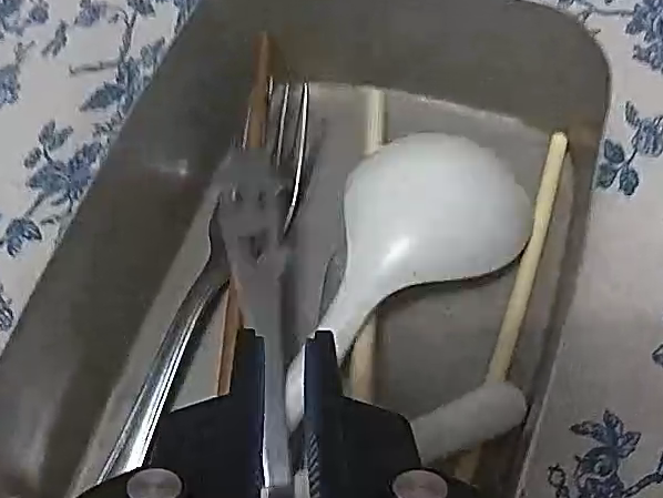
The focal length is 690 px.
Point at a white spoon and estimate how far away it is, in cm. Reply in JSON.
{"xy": [435, 211], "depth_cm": 18.0}
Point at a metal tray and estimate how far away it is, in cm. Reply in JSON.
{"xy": [490, 65], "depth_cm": 19.8}
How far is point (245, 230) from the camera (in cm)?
20.5
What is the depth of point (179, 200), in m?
0.214
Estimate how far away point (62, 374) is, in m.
0.175
